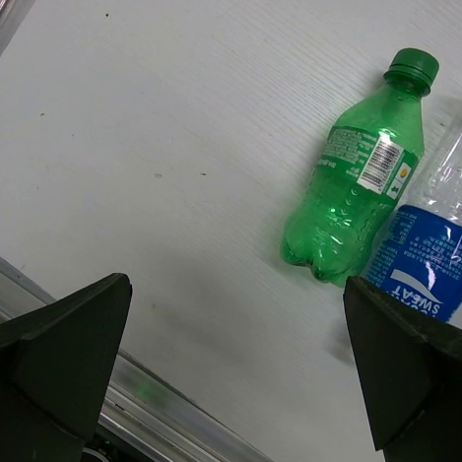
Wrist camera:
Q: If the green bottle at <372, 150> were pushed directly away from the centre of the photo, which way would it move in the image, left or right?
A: right
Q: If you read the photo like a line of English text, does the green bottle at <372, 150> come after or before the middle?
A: after
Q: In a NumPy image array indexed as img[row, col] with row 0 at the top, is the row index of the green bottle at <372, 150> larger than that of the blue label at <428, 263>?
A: no
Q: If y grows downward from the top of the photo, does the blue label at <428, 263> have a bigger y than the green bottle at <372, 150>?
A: yes
